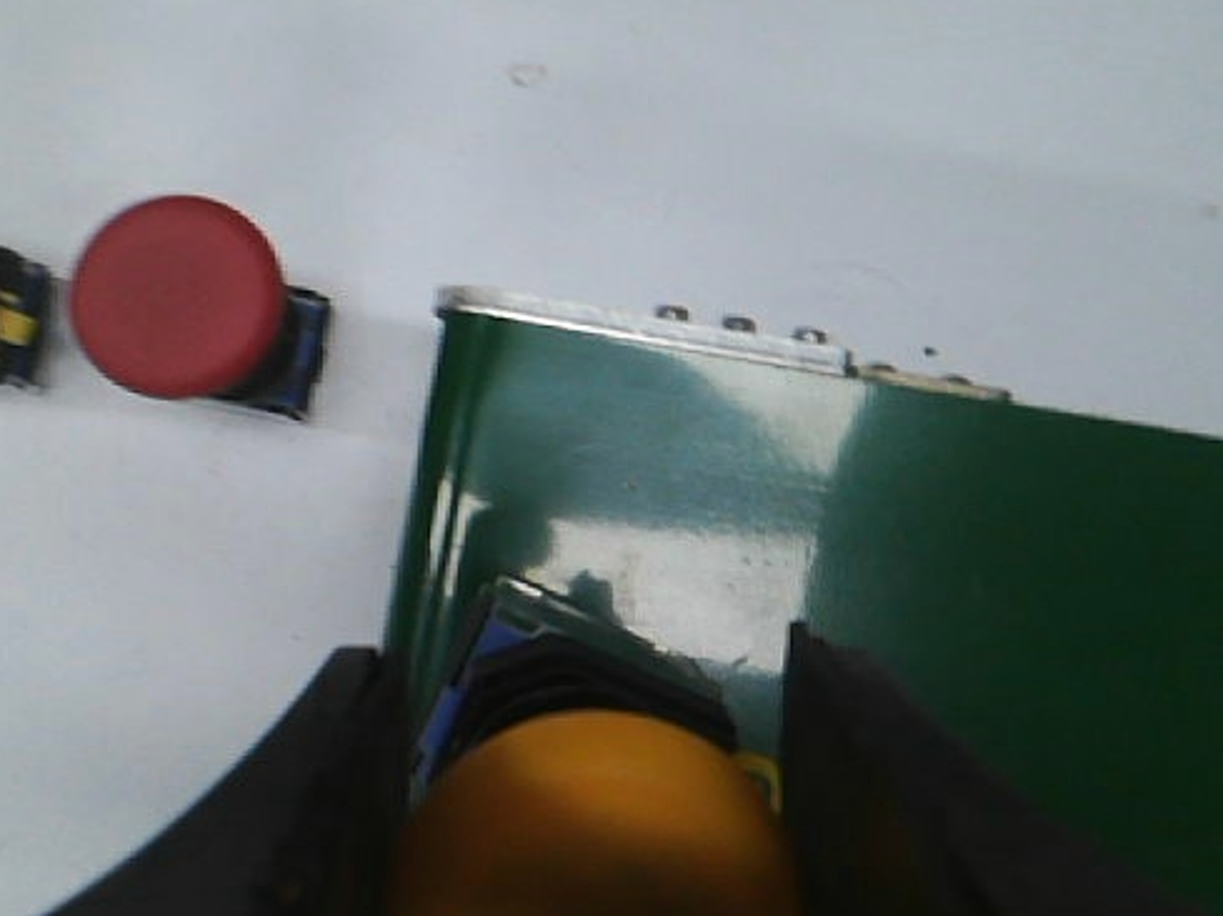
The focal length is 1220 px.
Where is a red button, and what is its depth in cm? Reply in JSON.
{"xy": [178, 294], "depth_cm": 22.5}
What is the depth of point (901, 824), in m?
0.092
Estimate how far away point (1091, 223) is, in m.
0.319
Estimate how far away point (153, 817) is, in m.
0.288
